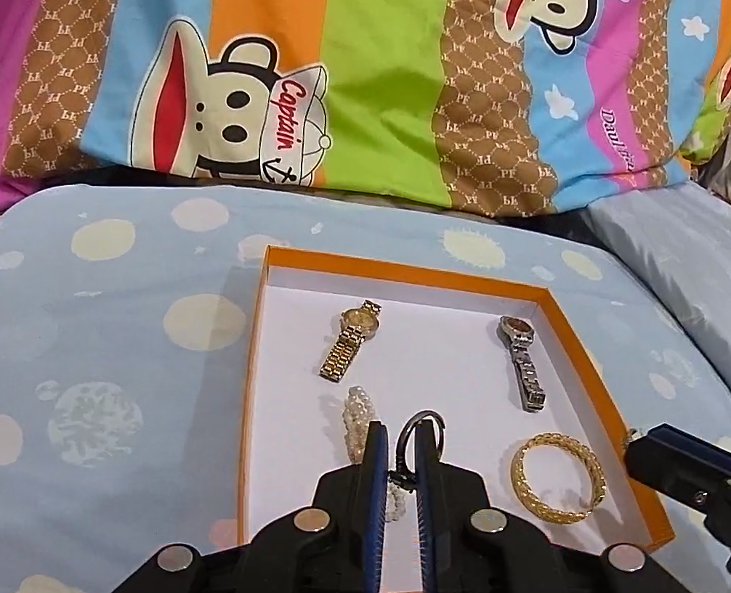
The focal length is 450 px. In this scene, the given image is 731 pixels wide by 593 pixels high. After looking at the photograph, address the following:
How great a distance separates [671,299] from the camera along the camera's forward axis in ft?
1.323

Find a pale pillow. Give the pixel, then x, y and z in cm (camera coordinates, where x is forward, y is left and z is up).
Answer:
(727,309), at (38.8, -41.1, -0.9)

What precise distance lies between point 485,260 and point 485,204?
161 mm

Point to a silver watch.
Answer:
(523, 363)

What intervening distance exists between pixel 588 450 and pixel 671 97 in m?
0.772

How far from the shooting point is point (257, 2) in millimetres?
390

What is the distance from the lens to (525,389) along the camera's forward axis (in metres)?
0.261

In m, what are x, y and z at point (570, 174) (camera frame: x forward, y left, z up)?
(0.508, -0.254, 0.157)

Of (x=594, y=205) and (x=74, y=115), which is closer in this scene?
(x=74, y=115)

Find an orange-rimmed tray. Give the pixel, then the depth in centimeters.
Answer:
(574, 339), 27.8 centimeters

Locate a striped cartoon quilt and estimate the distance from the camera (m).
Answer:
(384,26), 0.449 m

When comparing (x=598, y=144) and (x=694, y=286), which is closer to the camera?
(x=694, y=286)

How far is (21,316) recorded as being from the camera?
0.216 m

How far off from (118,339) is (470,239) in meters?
0.311

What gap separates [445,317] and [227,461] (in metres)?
0.178

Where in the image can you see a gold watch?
(349, 339)

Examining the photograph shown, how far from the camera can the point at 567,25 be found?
1.750 ft

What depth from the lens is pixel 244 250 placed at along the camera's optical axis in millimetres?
314

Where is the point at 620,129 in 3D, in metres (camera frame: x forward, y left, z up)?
(0.614, -0.413, 0.282)

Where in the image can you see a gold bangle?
(559, 477)

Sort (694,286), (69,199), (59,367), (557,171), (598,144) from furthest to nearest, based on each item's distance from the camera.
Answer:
(598,144) > (557,171) > (694,286) > (69,199) > (59,367)

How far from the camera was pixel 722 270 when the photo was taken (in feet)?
1.574

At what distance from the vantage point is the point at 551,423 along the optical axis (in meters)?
0.251
